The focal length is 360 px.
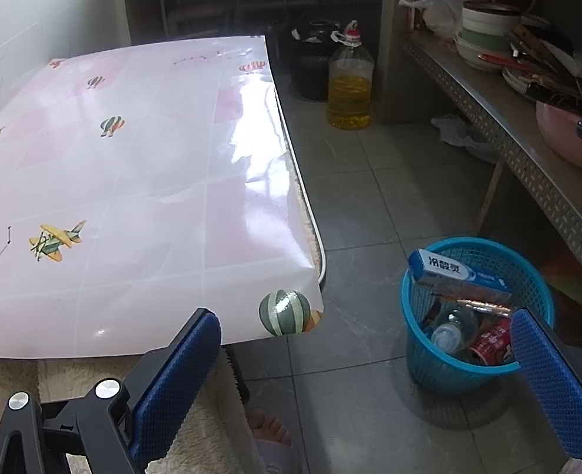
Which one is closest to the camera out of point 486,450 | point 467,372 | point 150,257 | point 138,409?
point 138,409

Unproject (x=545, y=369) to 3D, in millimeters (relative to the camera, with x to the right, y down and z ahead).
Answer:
(66, 38, 76)

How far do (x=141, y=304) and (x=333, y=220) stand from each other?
0.745 meters

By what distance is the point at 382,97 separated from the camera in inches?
45.96

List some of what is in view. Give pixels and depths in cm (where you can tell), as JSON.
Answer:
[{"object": "red can", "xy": [493, 344], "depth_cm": 47.1}, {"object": "blue-and-white box", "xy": [443, 268], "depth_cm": 51.8}, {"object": "blue mesh trash basket", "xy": [426, 356]}, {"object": "clear bottle", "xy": [451, 331]}, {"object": "oil bottle", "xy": [351, 85], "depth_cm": 114.7}, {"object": "counter shelf", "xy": [562, 192], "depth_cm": 42.3}]

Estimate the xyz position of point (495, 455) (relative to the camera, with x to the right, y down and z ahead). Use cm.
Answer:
(34.9, 41.7, 50.1)

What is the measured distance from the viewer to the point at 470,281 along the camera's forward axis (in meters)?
0.517

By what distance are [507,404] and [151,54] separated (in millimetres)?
964

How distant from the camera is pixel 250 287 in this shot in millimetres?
229

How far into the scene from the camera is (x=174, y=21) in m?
1.495

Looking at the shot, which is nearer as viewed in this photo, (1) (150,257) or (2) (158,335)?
(2) (158,335)

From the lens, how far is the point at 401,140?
1.163 meters

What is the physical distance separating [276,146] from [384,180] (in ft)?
2.474

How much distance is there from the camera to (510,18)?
0.611 meters

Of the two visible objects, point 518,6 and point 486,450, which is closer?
point 486,450

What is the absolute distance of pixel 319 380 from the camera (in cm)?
66.3

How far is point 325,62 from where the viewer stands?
3.991ft

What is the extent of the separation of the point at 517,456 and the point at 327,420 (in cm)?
36.9
